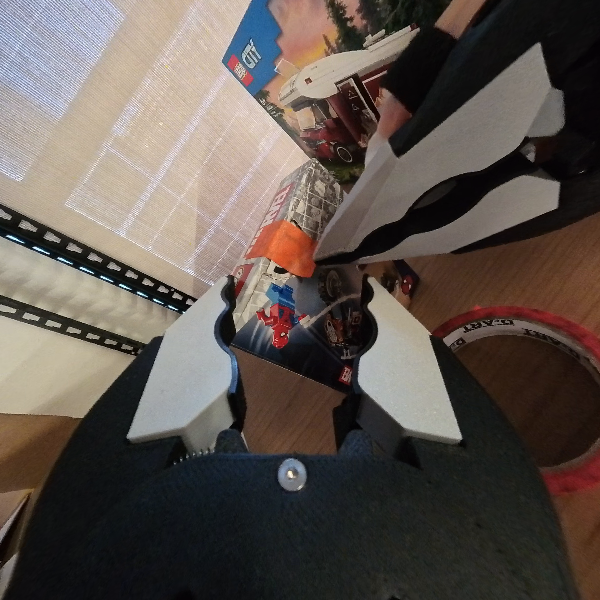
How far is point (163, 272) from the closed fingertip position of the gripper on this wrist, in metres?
0.447

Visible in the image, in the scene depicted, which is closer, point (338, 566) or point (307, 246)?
point (338, 566)

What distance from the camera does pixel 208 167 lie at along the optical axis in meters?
0.474

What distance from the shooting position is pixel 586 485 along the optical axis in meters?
0.105

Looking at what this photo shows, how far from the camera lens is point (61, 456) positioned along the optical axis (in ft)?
0.189

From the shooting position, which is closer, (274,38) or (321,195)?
(321,195)

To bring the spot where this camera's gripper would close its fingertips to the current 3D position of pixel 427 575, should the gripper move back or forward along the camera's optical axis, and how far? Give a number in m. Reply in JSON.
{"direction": "back", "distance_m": 0.114}

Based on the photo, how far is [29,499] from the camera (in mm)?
277

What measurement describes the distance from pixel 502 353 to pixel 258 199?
0.499 m

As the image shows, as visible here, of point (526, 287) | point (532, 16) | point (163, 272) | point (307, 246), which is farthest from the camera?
point (163, 272)

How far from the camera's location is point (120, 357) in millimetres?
521

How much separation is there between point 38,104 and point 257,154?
1.052 feet

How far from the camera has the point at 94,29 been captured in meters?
0.353

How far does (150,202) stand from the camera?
45.4 cm

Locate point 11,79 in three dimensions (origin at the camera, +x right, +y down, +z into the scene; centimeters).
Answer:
(-38.5, -29.4, 33.6)

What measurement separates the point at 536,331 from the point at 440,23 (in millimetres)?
158

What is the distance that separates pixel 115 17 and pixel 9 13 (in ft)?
0.390

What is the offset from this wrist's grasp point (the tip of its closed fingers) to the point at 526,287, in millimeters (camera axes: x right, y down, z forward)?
(156, 6, 20)

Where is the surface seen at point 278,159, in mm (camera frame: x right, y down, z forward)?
(-45, -293, 525)

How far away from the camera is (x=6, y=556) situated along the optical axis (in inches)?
9.33

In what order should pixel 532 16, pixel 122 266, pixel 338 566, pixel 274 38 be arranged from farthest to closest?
pixel 122 266, pixel 274 38, pixel 532 16, pixel 338 566

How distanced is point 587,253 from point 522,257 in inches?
1.23

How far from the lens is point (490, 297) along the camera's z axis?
0.609 ft

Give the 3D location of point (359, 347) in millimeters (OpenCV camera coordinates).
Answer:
(44, 36, 188)

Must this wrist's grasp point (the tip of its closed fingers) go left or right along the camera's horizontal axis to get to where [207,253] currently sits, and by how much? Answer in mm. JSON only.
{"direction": "left", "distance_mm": 195}

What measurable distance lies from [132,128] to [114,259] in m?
0.221

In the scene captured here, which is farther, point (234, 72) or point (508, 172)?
point (234, 72)
